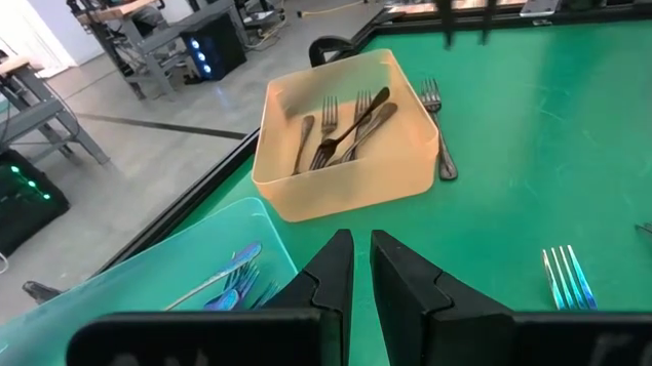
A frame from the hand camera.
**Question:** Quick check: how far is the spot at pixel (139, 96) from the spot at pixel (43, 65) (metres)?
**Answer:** 1.707

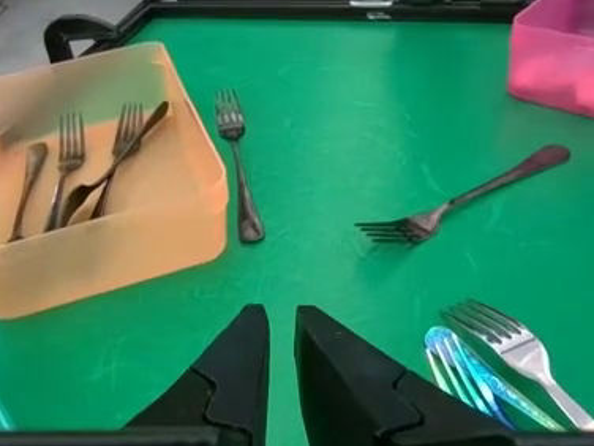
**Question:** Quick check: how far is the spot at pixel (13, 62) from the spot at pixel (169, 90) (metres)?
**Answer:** 2.659

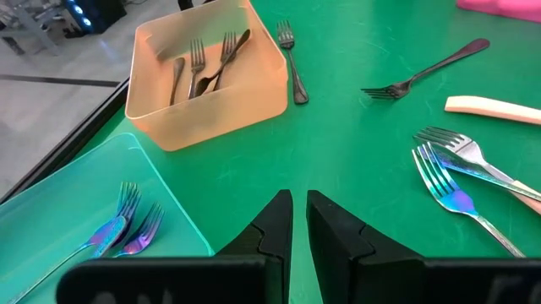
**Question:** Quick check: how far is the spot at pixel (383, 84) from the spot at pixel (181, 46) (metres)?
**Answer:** 0.333

